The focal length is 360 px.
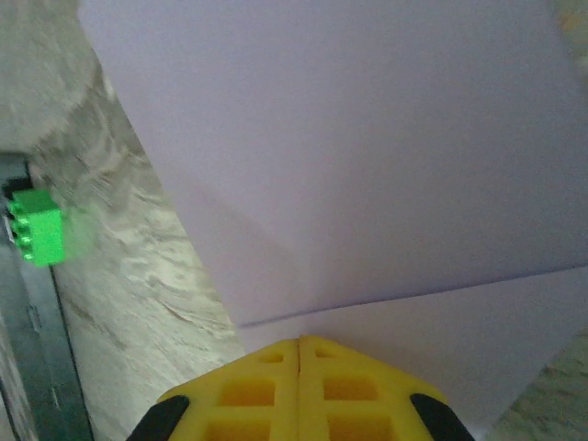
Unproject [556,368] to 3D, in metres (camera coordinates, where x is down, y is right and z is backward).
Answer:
(0.029, 0.051, -0.070)

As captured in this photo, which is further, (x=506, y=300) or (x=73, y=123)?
(x=73, y=123)

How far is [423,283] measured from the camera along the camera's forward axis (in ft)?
0.275

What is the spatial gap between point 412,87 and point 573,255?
4.4 centimetres

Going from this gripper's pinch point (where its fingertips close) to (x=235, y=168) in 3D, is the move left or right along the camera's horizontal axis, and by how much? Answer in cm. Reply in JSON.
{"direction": "left", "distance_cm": 2.0}

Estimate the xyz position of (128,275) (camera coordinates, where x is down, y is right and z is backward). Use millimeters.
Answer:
(30, -94, -200)

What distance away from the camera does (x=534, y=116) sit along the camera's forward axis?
0.063 meters

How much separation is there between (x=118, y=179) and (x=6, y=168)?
16.4cm

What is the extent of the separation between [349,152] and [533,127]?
0.126 ft

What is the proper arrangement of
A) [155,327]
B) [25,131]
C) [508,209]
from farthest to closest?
1. [25,131]
2. [155,327]
3. [508,209]

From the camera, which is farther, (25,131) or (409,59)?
(25,131)

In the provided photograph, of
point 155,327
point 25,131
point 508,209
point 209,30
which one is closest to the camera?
point 508,209

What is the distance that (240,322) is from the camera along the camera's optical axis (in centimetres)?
13.7

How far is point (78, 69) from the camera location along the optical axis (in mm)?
181

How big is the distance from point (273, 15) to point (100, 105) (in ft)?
0.395

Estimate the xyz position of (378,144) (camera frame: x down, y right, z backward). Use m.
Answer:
(-0.018, 0.019, -0.083)

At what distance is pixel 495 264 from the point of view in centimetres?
7.2

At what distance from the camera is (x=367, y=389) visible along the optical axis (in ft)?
0.234

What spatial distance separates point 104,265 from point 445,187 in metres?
0.212

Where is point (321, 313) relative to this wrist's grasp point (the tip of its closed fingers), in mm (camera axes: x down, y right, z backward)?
(-8, 7, -14)

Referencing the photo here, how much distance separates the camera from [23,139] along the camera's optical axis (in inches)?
10.86

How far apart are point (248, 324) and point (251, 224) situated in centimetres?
4.0

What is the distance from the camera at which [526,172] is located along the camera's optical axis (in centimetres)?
6.5

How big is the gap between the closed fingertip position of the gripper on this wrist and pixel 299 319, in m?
0.022

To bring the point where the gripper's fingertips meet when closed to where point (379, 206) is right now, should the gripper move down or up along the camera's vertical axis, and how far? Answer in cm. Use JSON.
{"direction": "up", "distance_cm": 3.9}

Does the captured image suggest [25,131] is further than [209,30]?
Yes

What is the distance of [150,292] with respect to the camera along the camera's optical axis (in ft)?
0.609
